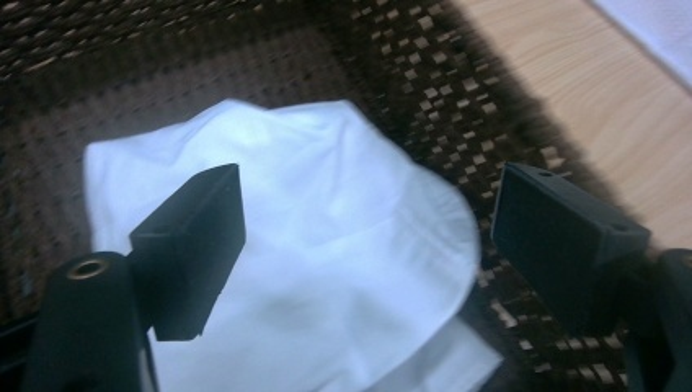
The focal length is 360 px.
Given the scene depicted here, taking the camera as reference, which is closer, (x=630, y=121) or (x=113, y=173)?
(x=113, y=173)

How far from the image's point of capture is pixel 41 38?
24.1 cm

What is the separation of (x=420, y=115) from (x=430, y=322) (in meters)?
0.131

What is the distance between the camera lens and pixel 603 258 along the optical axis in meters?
0.070

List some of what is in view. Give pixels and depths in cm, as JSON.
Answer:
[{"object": "white cloth", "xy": [302, 270], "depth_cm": 21.2}]

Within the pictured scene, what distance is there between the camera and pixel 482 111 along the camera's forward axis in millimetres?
193

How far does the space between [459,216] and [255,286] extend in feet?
0.434

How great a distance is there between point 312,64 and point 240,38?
6.2 centimetres

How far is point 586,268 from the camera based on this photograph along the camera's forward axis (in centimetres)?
7.3

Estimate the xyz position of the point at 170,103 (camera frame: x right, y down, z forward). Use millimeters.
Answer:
(-125, -66, 252)

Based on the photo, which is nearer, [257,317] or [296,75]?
[257,317]

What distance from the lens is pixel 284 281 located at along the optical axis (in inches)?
8.20

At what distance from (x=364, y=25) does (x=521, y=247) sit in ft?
0.694

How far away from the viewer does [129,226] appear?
0.212 metres

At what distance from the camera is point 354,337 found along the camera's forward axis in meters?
0.200

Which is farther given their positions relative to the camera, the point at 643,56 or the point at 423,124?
the point at 643,56

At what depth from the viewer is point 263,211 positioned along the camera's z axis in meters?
0.223

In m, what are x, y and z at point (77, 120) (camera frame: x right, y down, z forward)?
(-0.184, -0.052, 0.240)
